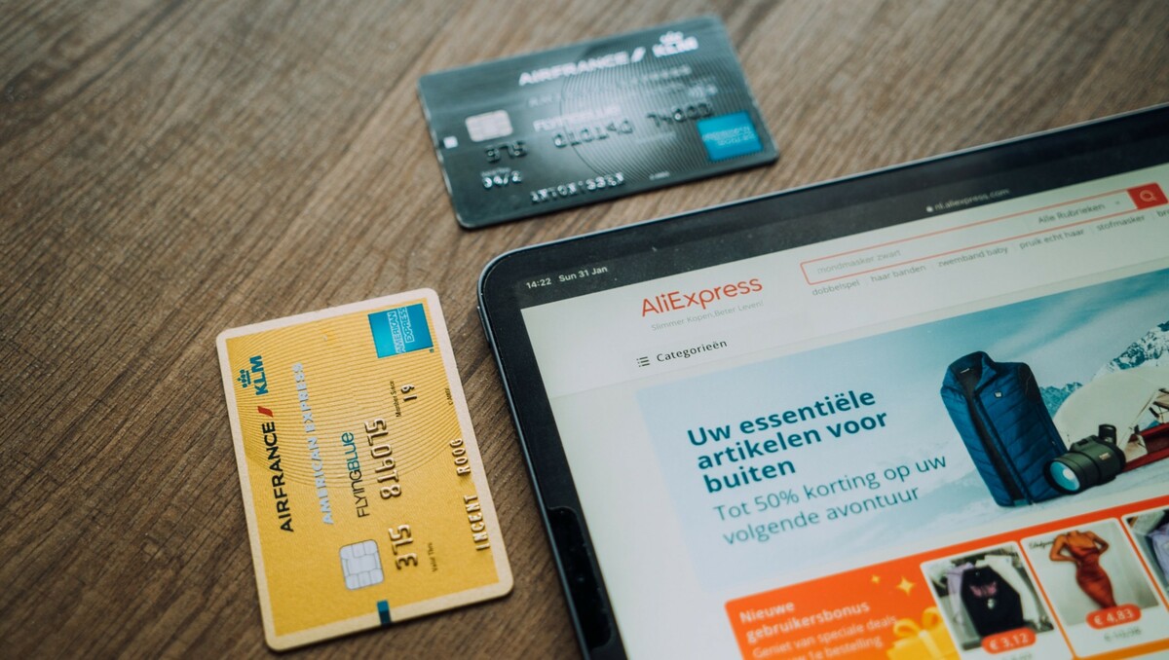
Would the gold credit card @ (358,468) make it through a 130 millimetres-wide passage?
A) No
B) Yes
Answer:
B
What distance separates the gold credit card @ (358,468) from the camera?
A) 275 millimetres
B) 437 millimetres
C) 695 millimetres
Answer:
A
